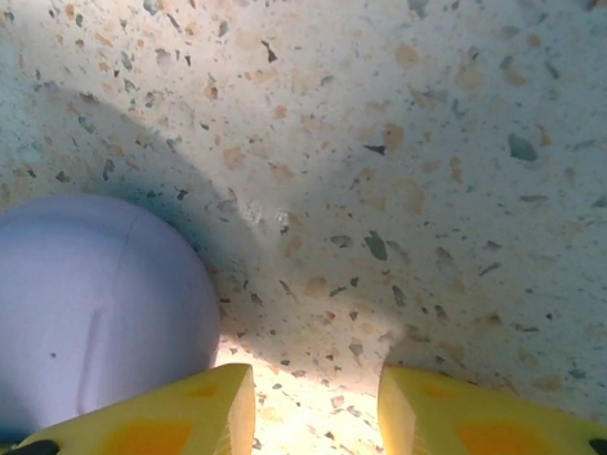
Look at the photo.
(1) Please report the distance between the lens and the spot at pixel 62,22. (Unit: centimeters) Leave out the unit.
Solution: 8.8
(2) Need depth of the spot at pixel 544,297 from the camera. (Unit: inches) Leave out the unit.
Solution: 2.9
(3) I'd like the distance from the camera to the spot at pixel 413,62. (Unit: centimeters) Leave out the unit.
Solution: 6.7
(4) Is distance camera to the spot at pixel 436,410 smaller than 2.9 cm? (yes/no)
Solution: No
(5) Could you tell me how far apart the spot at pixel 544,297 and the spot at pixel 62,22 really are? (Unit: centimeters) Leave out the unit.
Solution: 9.2
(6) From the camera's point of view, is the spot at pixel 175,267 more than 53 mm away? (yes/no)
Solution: Yes
